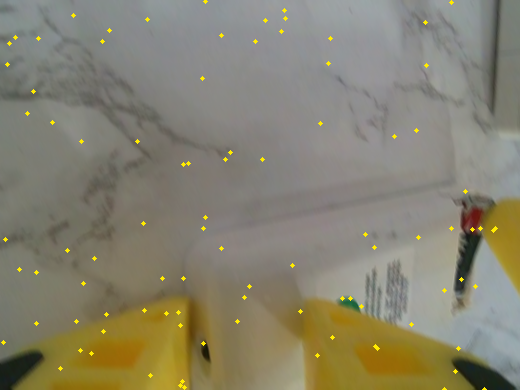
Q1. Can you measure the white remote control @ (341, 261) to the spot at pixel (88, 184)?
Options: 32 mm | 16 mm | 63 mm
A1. 63 mm

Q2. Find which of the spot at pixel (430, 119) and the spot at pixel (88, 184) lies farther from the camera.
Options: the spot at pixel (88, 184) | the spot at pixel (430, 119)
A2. the spot at pixel (430, 119)

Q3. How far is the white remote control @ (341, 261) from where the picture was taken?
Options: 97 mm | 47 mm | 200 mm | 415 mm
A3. 97 mm

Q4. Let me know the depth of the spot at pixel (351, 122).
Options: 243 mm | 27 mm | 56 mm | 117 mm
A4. 117 mm

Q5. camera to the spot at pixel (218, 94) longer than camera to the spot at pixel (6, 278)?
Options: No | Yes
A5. Yes

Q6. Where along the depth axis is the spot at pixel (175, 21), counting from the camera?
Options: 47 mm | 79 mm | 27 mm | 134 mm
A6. 79 mm

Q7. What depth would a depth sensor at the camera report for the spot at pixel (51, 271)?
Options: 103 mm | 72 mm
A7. 72 mm

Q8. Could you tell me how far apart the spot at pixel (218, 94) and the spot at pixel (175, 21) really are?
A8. 18 mm

